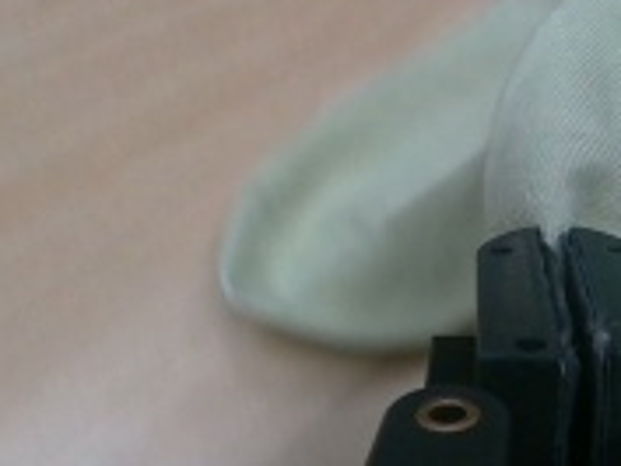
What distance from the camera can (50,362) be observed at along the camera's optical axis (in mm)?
195

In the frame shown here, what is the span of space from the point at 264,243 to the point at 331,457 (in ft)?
0.201

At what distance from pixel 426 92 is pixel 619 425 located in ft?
0.564

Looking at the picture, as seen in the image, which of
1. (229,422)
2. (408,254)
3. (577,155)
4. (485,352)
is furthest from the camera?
(408,254)

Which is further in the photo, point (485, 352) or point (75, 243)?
point (75, 243)

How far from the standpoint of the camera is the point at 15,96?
24.7cm

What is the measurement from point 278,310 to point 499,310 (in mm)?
113

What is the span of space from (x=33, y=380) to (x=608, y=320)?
15.0cm

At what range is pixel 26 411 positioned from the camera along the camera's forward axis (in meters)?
0.189

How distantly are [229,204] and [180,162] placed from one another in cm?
2.1

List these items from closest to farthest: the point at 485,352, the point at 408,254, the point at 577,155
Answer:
1. the point at 485,352
2. the point at 577,155
3. the point at 408,254

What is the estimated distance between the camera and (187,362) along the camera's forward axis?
19.1 cm

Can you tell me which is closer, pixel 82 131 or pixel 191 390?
pixel 191 390

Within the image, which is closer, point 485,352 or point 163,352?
point 485,352

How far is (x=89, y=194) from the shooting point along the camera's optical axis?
223mm

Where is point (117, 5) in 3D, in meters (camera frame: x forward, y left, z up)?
(0.268, 0.059, 0.073)

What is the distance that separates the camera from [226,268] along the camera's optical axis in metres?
0.204

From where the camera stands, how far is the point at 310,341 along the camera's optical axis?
0.190 metres

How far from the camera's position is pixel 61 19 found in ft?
0.872

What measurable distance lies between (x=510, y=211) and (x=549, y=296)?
1.24 inches

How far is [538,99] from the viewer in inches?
4.47

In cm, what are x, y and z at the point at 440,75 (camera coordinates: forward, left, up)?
(23.8, -4.1, 4.9)

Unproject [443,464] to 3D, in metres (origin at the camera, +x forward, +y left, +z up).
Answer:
(0.065, -0.012, -0.020)
